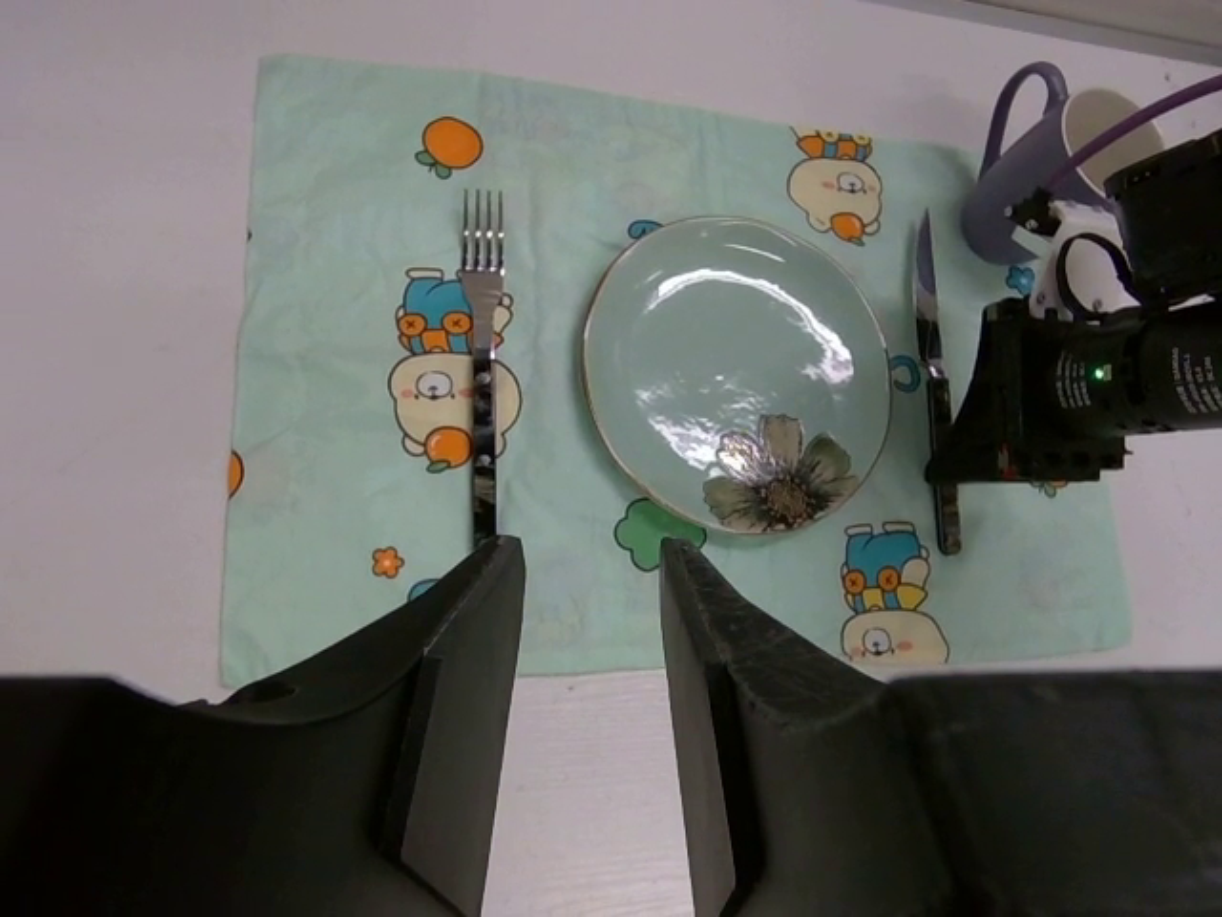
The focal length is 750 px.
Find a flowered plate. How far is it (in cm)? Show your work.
Pixel: (739, 381)
Edges: (737, 218), (737, 532)
Apparent size = 532 - 218 = 314 px
Actual size ≈ 19.7 cm
Depth = focal length * actual size / apparent size = 750 * 19.7 / 314 = 47.1 cm
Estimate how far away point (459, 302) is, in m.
0.427
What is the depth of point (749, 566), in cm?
44.0
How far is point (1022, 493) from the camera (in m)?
0.500
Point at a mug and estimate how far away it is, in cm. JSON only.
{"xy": [1075, 119], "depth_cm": 46.2}
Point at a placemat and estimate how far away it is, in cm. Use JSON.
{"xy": [350, 476], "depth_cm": 39.5}
